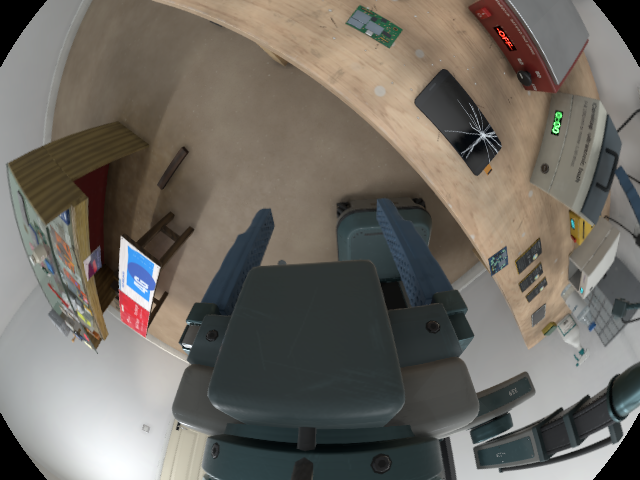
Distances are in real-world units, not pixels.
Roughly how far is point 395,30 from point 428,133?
0.140 metres

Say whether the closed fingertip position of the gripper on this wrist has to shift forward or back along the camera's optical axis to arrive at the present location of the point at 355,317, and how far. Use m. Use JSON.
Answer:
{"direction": "back", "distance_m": 0.131}

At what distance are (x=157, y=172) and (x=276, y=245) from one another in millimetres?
895

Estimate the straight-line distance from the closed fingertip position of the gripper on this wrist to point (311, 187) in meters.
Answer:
0.970

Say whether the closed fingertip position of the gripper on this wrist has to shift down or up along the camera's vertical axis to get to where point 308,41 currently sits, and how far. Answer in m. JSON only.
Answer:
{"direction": "up", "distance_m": 0.207}

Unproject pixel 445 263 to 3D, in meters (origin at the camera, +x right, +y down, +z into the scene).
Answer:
(0.882, 0.165, 1.360)

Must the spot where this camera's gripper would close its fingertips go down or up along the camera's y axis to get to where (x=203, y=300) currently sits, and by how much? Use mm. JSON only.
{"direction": "down", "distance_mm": 48}

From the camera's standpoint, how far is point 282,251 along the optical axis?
132.7 cm

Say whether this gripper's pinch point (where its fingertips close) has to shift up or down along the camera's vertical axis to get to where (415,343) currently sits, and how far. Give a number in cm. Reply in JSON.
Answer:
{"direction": "down", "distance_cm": 4.9}

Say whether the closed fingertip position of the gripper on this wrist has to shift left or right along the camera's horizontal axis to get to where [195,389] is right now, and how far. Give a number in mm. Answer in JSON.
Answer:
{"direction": "left", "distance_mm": 37}

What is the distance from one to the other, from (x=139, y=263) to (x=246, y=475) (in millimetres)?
1206

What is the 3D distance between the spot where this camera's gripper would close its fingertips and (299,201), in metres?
1.003

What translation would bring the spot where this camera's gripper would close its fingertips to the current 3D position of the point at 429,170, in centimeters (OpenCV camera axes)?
(14.4, -7.3, 9.3)

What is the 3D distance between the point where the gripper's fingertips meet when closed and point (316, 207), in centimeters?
100.9

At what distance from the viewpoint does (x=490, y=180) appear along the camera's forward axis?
258 mm

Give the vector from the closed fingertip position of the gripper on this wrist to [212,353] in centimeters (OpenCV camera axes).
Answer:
(-3.5, 5.5, -11.4)

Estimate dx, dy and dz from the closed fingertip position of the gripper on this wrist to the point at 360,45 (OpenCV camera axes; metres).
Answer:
(0.043, -0.203, 0.012)

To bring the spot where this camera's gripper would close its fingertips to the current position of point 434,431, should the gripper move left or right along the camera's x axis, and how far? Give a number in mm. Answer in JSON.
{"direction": "right", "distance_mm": 22}

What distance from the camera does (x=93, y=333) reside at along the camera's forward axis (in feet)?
3.260

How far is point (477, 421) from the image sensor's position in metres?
0.295
